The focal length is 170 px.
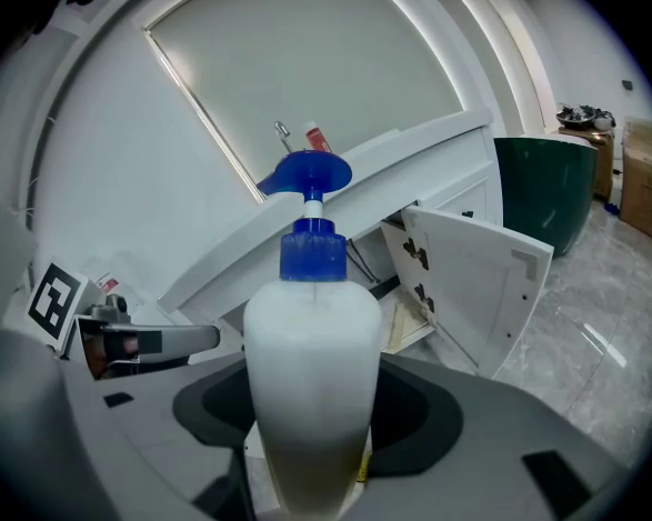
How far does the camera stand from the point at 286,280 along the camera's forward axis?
0.065 m

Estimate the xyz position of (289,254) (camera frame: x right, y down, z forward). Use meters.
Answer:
(-0.015, -0.002, 0.067)

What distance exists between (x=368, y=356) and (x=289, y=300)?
3.7cm

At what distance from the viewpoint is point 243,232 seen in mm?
281

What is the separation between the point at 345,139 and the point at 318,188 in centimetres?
91.9

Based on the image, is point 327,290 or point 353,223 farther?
point 353,223

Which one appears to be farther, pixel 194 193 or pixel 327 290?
pixel 194 193

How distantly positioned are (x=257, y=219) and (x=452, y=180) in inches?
17.55

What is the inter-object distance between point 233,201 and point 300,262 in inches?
32.40

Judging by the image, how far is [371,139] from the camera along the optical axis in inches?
30.77

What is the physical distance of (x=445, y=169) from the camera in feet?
1.050

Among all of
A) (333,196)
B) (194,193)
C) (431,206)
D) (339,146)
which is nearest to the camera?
(333,196)

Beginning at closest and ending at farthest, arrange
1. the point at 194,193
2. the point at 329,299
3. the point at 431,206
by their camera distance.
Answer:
the point at 329,299 → the point at 431,206 → the point at 194,193

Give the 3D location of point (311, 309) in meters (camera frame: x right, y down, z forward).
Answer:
(-0.005, 0.017, 0.057)

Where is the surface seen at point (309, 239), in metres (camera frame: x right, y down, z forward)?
(-0.007, -0.008, 0.066)

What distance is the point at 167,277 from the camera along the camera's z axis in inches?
30.22

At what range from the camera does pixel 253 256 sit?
32.6cm

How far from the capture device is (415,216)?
330 millimetres

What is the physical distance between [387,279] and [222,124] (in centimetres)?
125.7

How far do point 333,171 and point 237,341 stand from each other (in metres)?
0.496

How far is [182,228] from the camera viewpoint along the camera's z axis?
27.16 inches

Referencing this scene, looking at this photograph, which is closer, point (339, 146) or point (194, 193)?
point (194, 193)

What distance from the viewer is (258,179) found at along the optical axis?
30.40 inches
